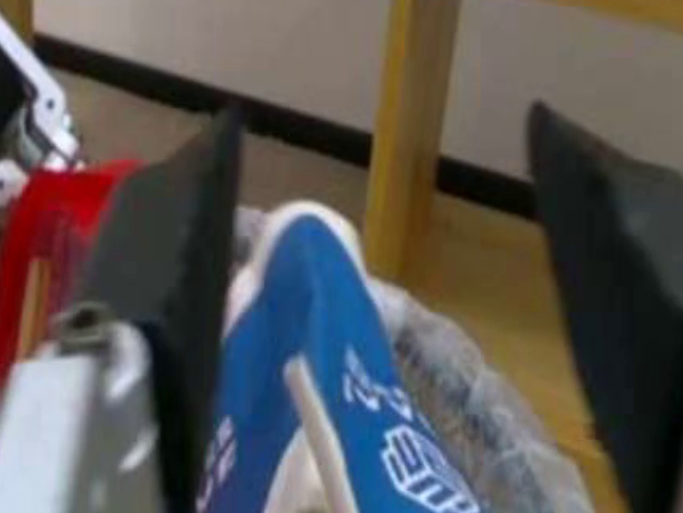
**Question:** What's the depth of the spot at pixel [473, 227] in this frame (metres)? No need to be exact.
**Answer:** 1.06 m

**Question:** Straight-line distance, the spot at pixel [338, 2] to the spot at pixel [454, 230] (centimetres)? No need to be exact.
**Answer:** 45 cm

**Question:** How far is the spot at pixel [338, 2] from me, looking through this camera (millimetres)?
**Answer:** 1327 mm

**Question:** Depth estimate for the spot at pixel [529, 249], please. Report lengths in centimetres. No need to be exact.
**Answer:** 104 cm

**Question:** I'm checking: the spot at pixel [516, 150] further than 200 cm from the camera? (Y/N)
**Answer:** N

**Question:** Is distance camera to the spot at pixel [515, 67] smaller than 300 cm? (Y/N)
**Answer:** Y

